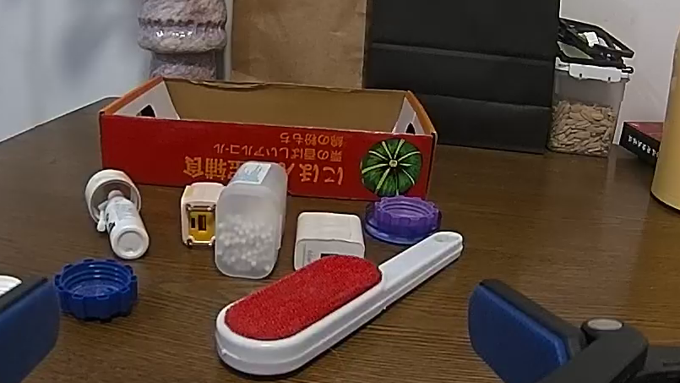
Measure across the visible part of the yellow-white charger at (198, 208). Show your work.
Real size ~ 5.1 cm
Edges: (192, 245), (203, 182)
Size in the image = sqrt((203 - 192)**2 + (245 - 182)**2) = 64 px
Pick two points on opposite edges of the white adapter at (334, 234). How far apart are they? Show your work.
Real size ~ 5.1 cm
Edges: (295, 242), (361, 229)
Size in the image = sqrt((361 - 295)**2 + (242 - 229)**2) = 67 px
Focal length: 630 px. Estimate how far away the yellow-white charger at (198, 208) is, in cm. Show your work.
Depth = focal length * real size / size in the image = 630 * 5.1 / 64 = 50.2 cm
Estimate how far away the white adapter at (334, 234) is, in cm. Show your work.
Depth = focal length * real size / size in the image = 630 * 5.1 / 67 = 48.0 cm
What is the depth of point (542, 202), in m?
0.613
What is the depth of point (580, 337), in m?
0.090
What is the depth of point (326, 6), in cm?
87.4
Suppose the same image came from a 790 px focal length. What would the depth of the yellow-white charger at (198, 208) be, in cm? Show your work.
Depth = focal length * real size / size in the image = 790 * 5.1 / 64 = 63.0 cm
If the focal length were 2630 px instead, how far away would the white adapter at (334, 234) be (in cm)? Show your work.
Depth = focal length * real size / size in the image = 2630 * 5.1 / 67 = 200.2 cm
